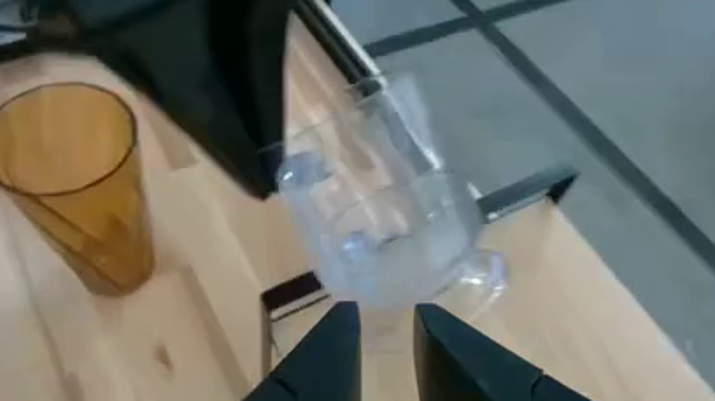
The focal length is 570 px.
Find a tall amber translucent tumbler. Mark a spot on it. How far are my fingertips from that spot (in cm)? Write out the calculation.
Where the fingertips would meet: at (401, 326), depth ≈ 10.9 cm
Tall amber translucent tumbler: at (58, 140), depth ≈ 38.2 cm
Ahead = object depth - fingertip depth = 38.2 - 10.9 = 27.3 cm
Right of the fingertips ≈ -20.3 cm
Down from the fingertips ≈ -7.7 cm
Total distance = √(ahead² + right² + down²) = √(27.3² + (-20.3)² + (-7.7)²) = 34.9 cm
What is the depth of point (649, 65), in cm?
208.0
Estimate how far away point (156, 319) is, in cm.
45.0
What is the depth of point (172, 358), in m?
0.434
